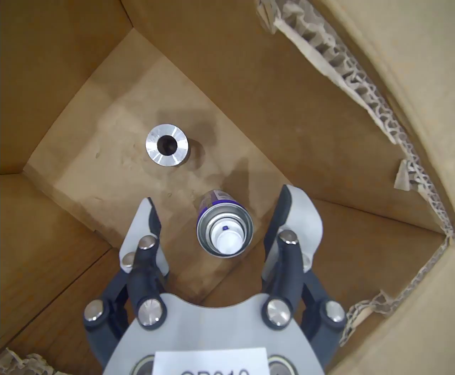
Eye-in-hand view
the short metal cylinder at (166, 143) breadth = 3.9 cm.
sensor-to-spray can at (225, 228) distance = 11.5 cm.
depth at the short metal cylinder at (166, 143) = 16.7 cm.
